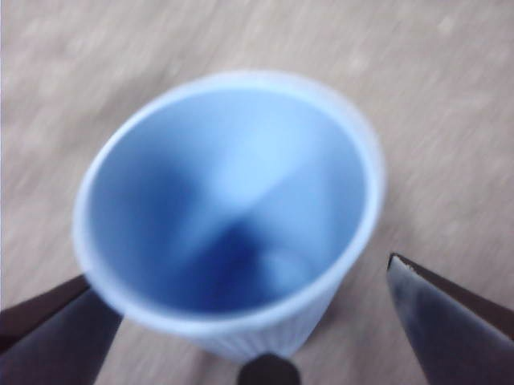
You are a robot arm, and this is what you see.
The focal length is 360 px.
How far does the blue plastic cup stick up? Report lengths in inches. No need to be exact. In this pose, the height of the blue plastic cup is 4 inches.
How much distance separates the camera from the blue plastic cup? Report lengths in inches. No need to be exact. The camera sees the blue plastic cup at a depth of 6 inches.
